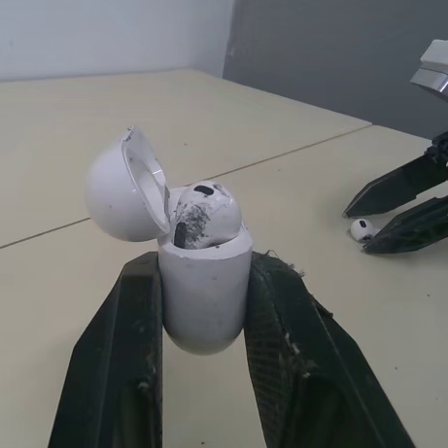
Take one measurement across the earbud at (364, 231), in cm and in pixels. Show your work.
Real size ~ 1.7 cm
Edges: (353, 221), (371, 238)
Size in pixels = sqrt((371 - 353)**2 + (238 - 221)**2) = 25 px
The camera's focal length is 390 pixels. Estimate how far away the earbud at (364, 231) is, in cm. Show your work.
Depth = focal length * real size / size in pixels = 390 * 1.7 / 25 = 26.5 cm
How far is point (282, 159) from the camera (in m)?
0.419
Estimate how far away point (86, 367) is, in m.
0.061
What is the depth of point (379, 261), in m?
0.264
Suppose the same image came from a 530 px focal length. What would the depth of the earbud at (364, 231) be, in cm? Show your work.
Depth = focal length * real size / size in pixels = 530 * 1.7 / 25 = 36.0 cm
